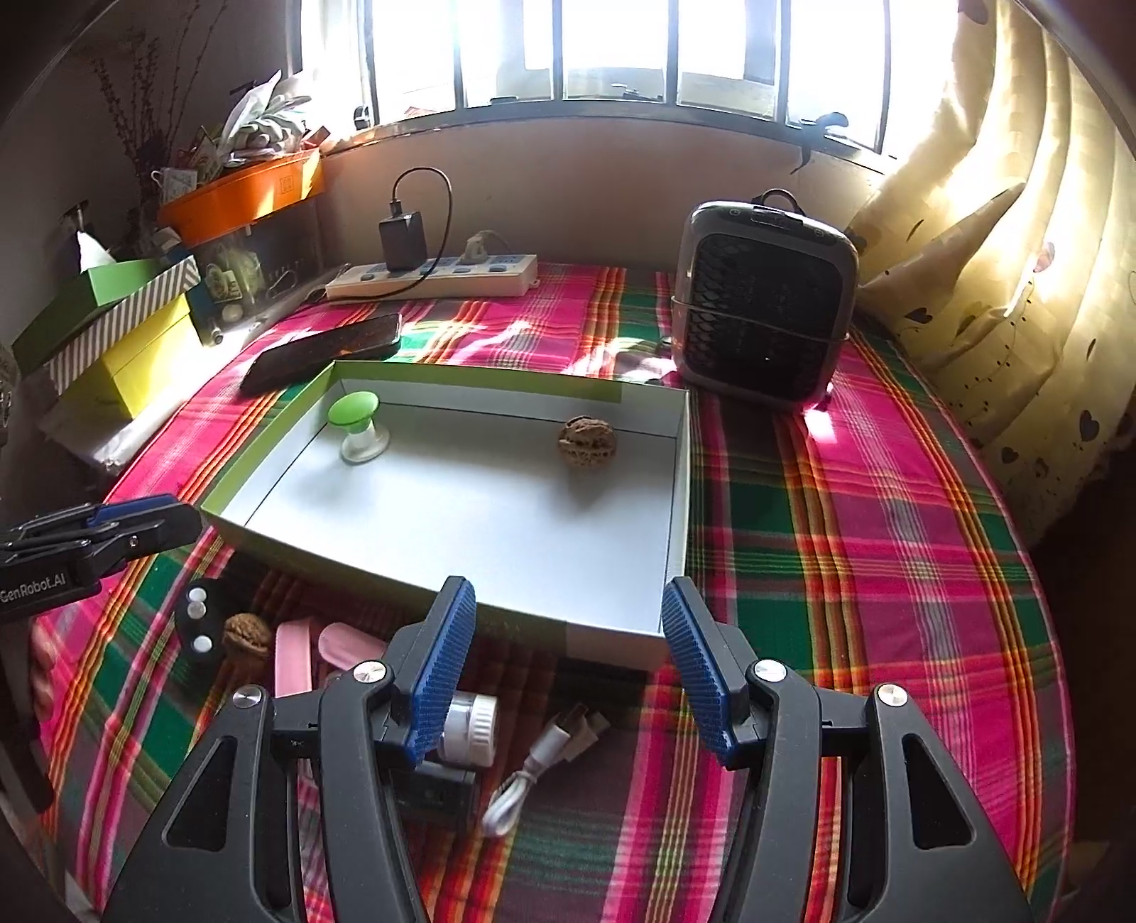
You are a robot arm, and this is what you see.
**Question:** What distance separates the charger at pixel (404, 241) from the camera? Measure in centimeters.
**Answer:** The camera is 41.8 cm from the charger at pixel (404, 241).

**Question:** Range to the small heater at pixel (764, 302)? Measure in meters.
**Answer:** The depth is 0.231 m.

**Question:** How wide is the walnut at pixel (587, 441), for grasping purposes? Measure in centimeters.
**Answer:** It measures about 3.1 cm.

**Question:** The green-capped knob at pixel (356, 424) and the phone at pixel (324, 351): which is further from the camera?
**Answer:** Probably the phone.

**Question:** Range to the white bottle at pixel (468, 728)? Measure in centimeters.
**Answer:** Around 12.4 cm.

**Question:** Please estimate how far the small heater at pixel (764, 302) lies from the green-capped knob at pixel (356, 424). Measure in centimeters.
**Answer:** Close to 25.3 cm.

